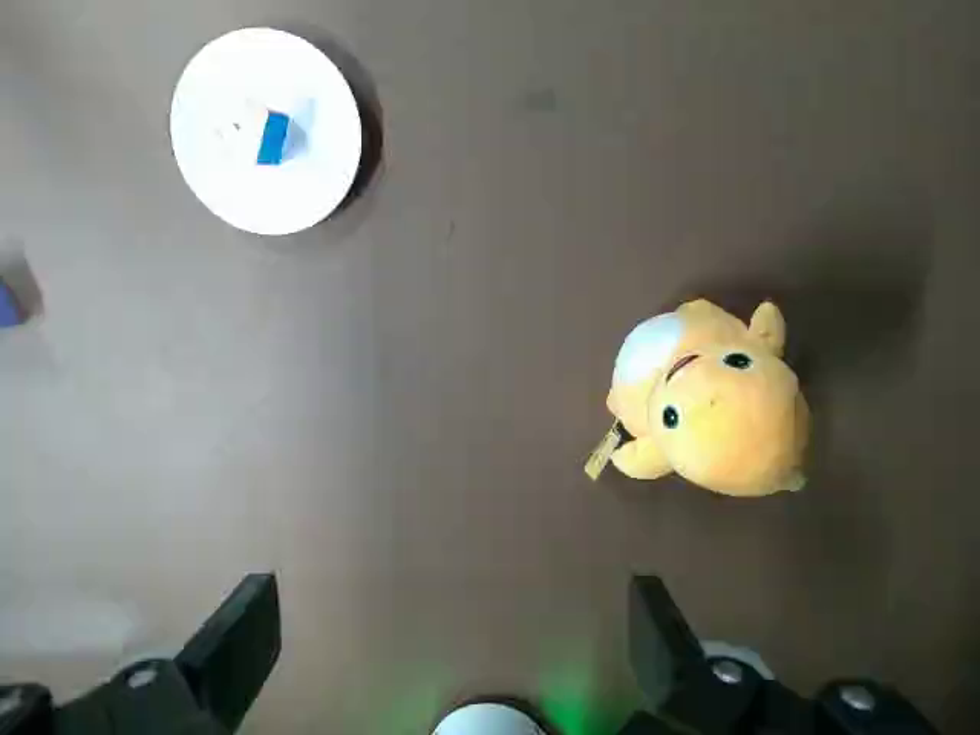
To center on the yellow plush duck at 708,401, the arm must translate right.
